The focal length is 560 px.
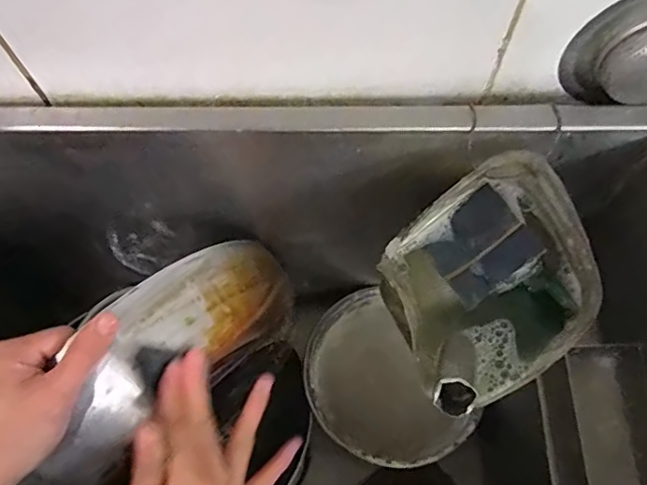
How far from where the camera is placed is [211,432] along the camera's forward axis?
1.201ft

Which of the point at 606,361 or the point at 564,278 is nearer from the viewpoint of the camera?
the point at 564,278

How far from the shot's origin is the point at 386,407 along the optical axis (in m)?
0.603

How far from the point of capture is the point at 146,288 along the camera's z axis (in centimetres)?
38.6

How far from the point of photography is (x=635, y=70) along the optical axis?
344mm

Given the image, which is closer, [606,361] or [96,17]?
[96,17]

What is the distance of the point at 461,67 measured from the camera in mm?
369

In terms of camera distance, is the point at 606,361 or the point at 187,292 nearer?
the point at 187,292

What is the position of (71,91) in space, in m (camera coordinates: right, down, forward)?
(-0.166, -0.099, 0.378)

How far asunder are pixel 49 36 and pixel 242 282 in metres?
0.202

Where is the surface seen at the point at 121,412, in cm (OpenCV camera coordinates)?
(-13.4, 11.3, 37.0)

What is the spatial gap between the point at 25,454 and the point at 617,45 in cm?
43.8

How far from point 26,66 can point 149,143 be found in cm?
8.4

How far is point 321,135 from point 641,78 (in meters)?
0.207

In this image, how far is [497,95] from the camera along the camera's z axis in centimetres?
39.8

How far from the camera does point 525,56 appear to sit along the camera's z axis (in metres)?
0.361

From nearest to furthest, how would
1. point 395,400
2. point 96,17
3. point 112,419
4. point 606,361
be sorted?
point 96,17 → point 112,419 → point 606,361 → point 395,400

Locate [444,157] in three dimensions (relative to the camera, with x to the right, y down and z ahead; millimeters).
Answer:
(87, -60, 398)

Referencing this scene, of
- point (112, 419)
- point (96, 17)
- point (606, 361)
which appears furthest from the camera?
point (606, 361)

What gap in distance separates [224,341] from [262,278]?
0.065m

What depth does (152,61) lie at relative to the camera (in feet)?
1.179

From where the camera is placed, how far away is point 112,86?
377mm

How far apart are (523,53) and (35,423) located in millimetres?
381
